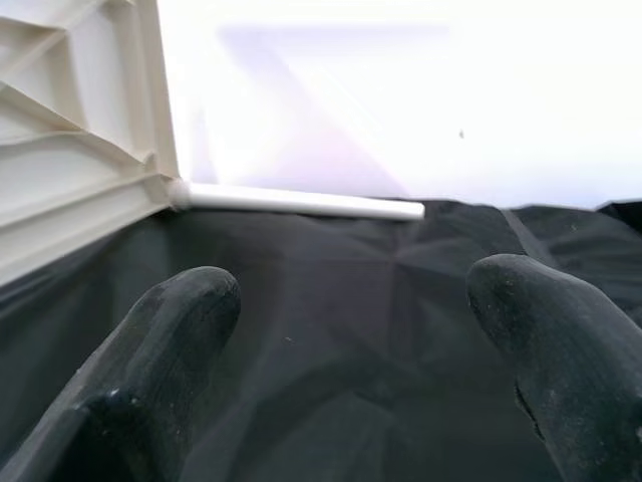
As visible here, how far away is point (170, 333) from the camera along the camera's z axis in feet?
0.23

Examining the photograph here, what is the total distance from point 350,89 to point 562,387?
612 millimetres

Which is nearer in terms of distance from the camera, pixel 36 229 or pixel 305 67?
pixel 36 229

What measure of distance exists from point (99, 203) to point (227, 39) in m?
0.32

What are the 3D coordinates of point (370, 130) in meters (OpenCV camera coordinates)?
(0.083, -0.168, 0.635)

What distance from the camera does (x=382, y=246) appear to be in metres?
0.43

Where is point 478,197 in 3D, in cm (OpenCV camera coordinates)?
(24.5, -6.1, 61.4)

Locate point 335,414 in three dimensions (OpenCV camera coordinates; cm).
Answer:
(0.9, 8.8, 20.0)

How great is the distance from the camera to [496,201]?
23.94 inches

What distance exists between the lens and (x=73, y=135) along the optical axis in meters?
0.46

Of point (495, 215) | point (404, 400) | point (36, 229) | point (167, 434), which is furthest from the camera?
point (495, 215)

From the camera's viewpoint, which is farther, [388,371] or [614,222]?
[614,222]

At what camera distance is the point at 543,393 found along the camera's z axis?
71mm

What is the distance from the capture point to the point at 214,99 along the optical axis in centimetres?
67.9

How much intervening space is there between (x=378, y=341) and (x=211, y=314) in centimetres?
19.4

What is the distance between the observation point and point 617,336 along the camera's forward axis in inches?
2.40

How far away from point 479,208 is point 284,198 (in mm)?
286

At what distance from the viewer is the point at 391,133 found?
62.8cm

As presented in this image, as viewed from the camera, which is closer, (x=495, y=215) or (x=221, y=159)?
(x=495, y=215)

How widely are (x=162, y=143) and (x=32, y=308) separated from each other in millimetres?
353

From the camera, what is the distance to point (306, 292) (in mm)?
329

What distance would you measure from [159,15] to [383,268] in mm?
443

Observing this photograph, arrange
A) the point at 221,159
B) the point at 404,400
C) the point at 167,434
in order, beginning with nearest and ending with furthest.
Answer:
the point at 167,434 → the point at 404,400 → the point at 221,159
